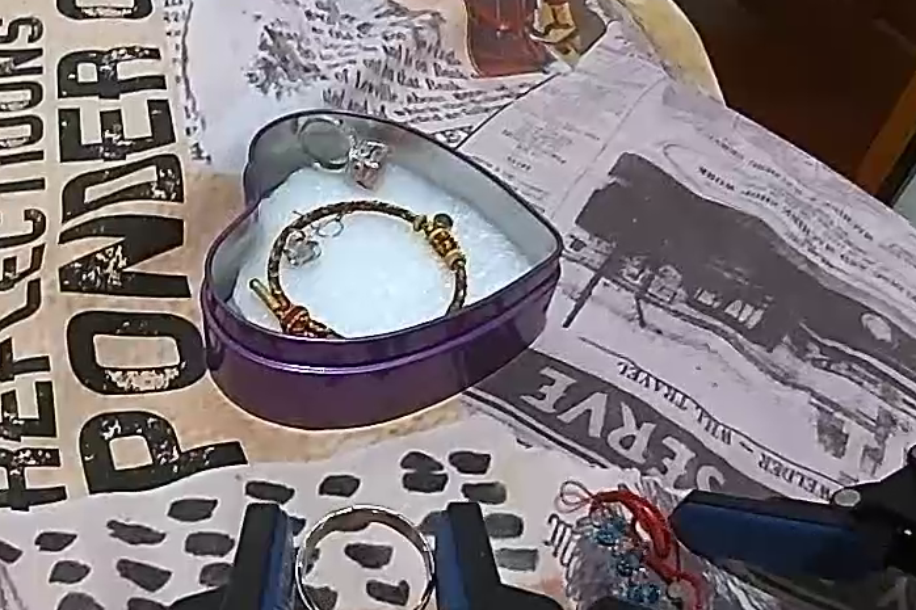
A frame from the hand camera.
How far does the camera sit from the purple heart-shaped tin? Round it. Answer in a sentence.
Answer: The range from the camera to the purple heart-shaped tin is 20 cm.
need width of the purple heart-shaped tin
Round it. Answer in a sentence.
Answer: The physical width of the purple heart-shaped tin comes out to 9 cm.
